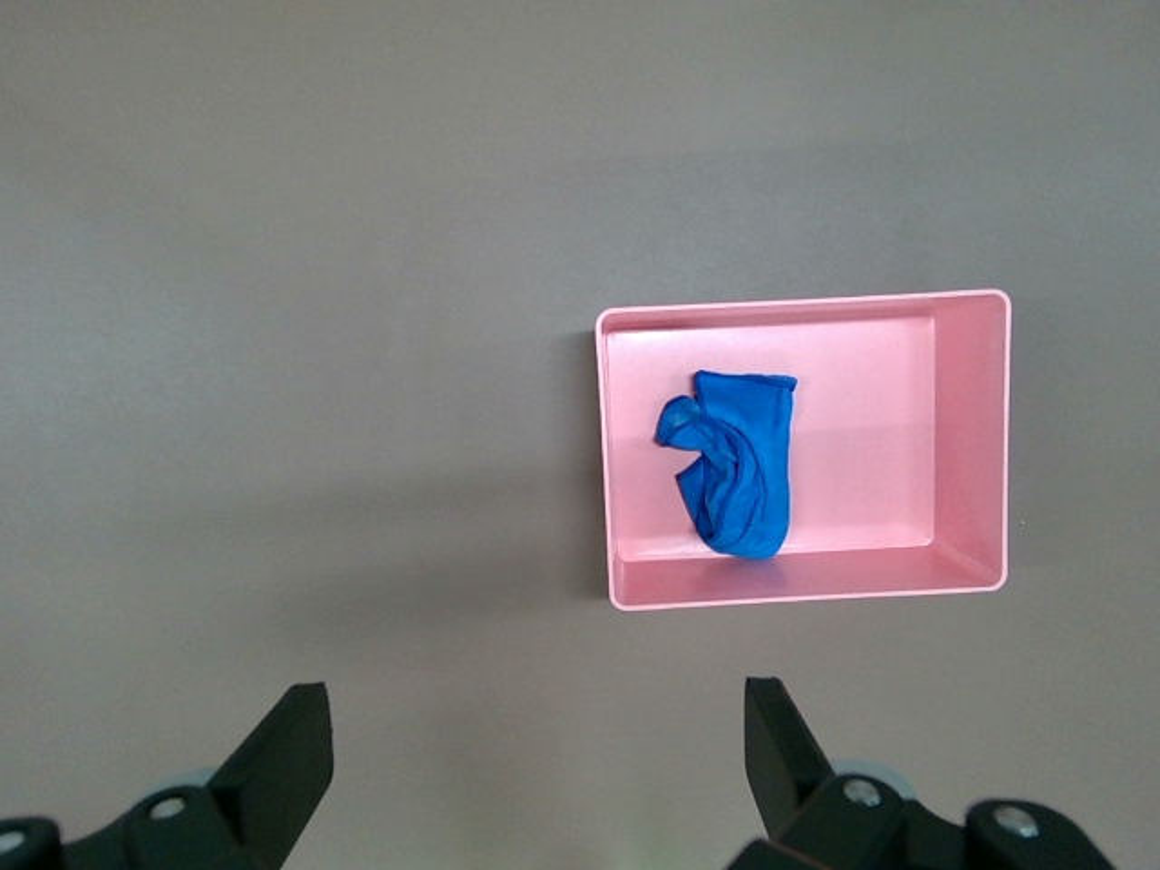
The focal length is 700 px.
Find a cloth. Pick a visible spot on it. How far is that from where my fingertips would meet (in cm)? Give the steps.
Where the fingertips would meet: at (538, 693), depth ≈ 16.4 cm
Cloth: at (734, 463), depth ≈ 62.1 cm
Ahead = object depth - fingertip depth = 62.1 - 16.4 = 45.7 cm
Right of the fingertips ≈ 14.4 cm
Down from the fingertips ≈ -3.7 cm
Total distance = √(ahead² + right² + down²) = √(45.7² + 14.4² + (-3.7)²) = 48.1 cm
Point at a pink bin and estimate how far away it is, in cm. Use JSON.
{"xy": [979, 435], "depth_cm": 58.4}
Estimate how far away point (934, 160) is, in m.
0.615
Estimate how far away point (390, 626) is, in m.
0.674
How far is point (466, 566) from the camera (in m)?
0.666
